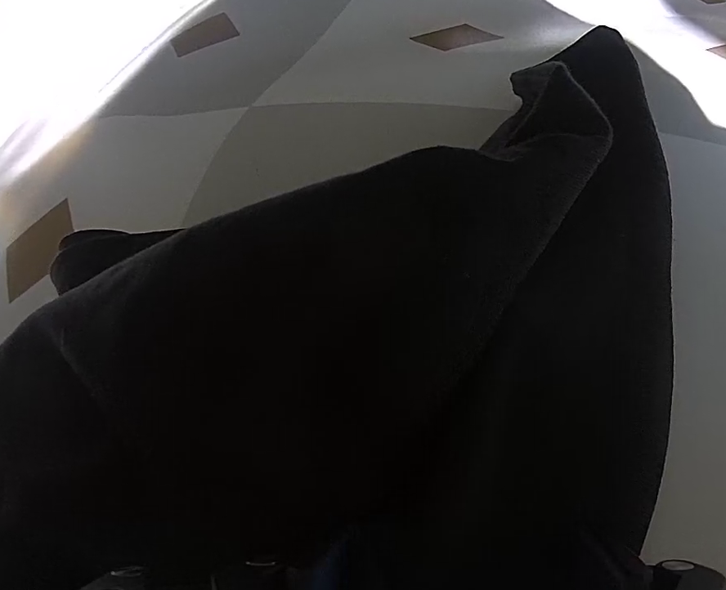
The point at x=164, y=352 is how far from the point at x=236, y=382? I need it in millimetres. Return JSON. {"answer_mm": 17}
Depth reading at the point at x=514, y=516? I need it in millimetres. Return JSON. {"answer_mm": 117}
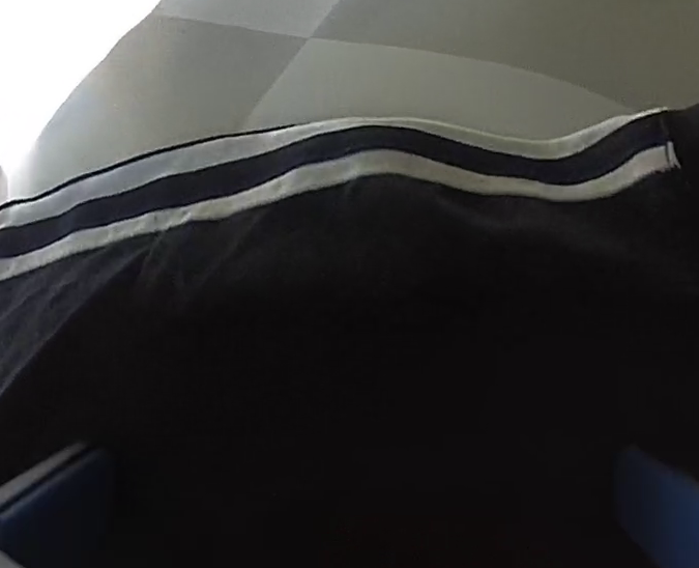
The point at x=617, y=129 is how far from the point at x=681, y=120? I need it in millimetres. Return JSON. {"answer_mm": 16}
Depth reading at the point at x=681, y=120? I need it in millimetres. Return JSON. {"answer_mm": 164}
